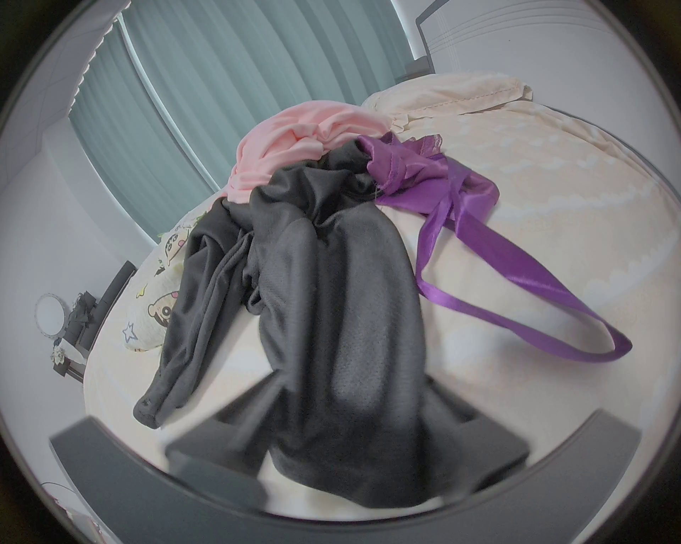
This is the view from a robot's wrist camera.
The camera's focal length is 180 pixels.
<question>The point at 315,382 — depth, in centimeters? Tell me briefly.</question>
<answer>Around 7.6 cm.</answer>
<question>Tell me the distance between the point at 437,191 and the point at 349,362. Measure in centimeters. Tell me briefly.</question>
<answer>About 12.4 cm apart.</answer>
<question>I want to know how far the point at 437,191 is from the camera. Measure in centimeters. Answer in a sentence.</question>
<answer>The depth is 11.5 cm.</answer>
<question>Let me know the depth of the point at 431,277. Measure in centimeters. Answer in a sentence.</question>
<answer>The point at 431,277 sits about 9.7 cm away.</answer>
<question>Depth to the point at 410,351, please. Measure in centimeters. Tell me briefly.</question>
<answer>Maybe 7.3 cm.</answer>
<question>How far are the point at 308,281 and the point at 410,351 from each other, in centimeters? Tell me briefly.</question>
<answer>Straight line: 5.8 cm.</answer>
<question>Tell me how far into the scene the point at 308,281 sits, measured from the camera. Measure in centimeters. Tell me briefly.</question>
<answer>About 9.2 cm from the camera.</answer>
